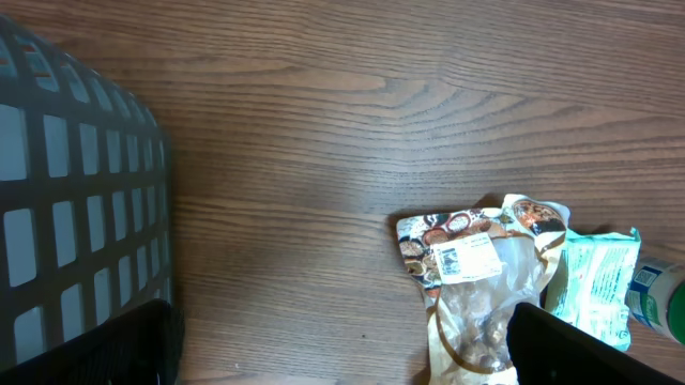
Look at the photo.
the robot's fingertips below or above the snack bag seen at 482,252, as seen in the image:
below
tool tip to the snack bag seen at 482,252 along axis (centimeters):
17
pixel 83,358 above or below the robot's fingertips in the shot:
below
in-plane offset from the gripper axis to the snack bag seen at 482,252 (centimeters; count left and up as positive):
(-11, -10)
